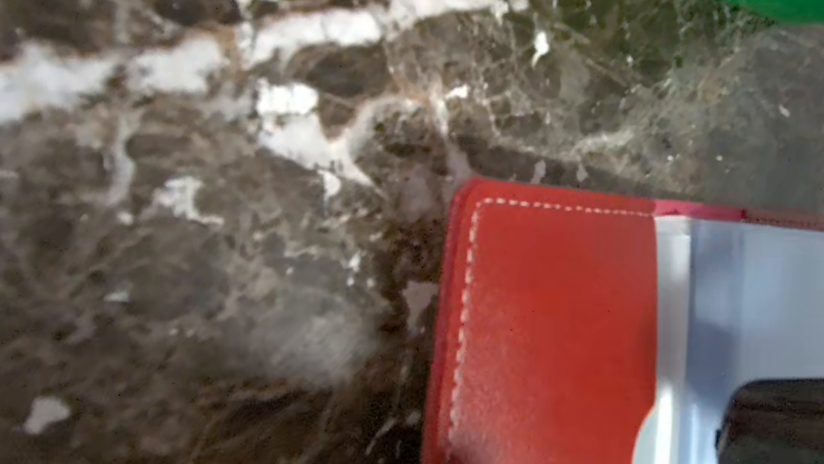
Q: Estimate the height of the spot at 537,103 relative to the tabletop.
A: about 0.000 m
